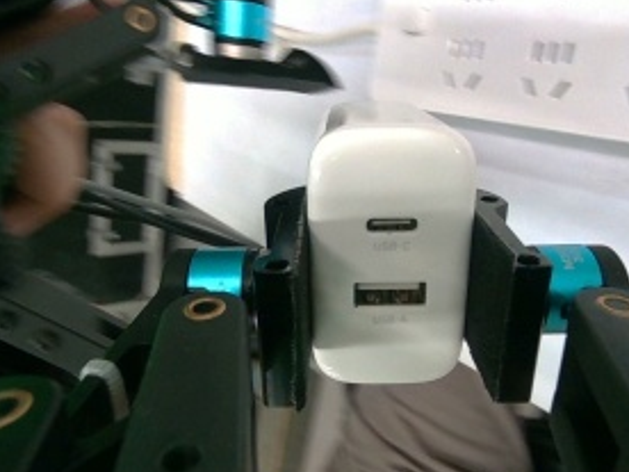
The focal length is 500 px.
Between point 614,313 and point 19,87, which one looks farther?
point 19,87

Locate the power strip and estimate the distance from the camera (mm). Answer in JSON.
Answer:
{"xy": [627, 80], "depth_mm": 175}

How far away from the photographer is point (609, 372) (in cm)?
6.0

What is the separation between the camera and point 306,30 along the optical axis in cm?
35.8

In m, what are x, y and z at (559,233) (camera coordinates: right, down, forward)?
(0.115, -0.001, 0.227)

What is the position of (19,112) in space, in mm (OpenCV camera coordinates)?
(-72, -30, 123)

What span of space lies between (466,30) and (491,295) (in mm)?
176

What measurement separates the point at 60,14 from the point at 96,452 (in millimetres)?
110

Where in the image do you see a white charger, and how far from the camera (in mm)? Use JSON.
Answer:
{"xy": [390, 265], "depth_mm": 99}

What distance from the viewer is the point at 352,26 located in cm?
32.1

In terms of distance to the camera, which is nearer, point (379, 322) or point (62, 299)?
point (379, 322)

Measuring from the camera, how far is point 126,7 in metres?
0.123

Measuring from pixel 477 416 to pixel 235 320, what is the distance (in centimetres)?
44.7

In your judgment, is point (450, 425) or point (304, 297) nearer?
point (304, 297)

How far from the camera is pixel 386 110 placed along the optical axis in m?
0.116

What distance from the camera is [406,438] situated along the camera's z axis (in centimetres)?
46.5

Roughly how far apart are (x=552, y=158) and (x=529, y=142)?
0.046 ft

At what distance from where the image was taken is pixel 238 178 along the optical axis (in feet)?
1.467

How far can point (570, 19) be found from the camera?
18.9 cm
